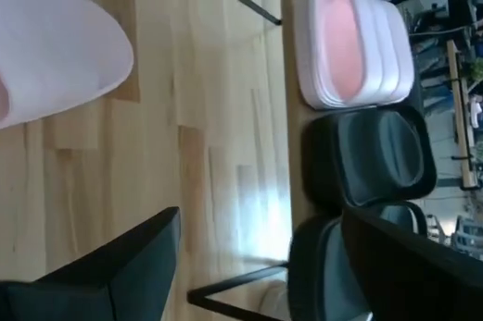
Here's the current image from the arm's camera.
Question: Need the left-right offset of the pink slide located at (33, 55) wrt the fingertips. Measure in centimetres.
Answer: left: 13.7

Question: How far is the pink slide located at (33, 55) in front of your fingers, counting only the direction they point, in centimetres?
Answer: 10.0

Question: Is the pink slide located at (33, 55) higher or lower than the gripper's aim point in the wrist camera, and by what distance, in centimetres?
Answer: up: 5.5

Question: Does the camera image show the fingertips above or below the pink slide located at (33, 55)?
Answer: below

